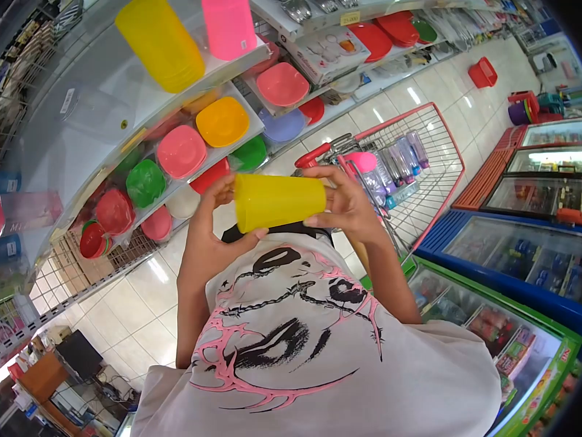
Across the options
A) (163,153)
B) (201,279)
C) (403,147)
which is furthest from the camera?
(403,147)

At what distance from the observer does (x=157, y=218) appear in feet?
3.772

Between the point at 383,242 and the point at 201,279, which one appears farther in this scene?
the point at 383,242

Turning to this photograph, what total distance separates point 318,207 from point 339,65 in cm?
58.1

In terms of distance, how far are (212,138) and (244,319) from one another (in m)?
0.629

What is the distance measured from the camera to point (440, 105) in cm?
155.8

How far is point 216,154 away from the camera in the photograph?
0.702 m

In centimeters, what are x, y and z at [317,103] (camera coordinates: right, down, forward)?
(15.2, -62.5, 110.7)

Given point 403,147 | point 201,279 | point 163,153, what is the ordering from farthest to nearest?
1. point 403,147
2. point 163,153
3. point 201,279

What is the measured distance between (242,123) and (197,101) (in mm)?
167

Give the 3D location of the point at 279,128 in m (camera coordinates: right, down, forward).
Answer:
(-0.048, -0.426, 1.012)

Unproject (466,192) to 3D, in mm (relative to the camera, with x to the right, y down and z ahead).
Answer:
(1537, -223, 1502)

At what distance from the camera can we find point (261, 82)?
65.4 cm

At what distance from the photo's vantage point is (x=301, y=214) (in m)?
0.307

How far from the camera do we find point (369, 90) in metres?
1.232

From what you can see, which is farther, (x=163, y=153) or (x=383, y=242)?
(x=163, y=153)

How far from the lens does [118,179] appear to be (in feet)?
1.994

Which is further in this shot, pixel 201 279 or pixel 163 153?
pixel 163 153

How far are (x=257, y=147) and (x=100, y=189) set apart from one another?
2.461 ft

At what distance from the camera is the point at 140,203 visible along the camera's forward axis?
64.7 cm

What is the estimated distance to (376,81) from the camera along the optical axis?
1214mm

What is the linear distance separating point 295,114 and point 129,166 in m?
0.801

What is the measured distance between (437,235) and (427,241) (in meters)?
0.090
